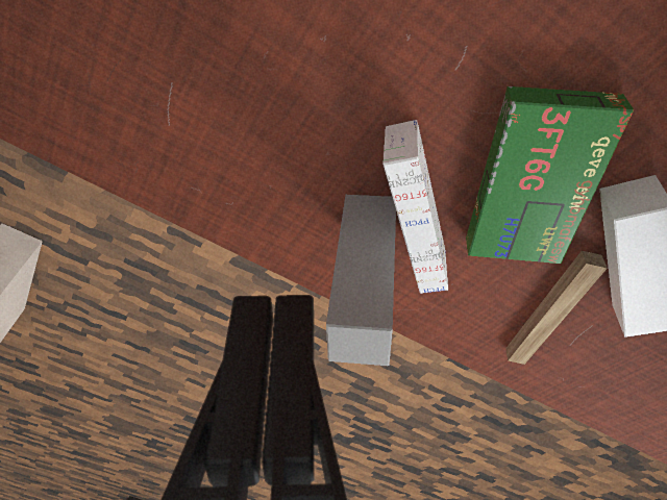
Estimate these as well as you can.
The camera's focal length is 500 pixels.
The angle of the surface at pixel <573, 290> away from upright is 89°.
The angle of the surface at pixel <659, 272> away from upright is 90°.
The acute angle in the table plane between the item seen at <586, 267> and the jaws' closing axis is 79°.
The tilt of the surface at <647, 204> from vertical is 0°.
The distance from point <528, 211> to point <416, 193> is 0.069 m.
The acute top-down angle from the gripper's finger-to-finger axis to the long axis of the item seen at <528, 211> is 89°.
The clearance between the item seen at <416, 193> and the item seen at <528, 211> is 0.014 m.
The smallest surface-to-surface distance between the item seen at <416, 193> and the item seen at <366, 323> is 0.004 m.
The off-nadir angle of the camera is 44°.
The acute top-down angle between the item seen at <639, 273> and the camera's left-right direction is 66°.
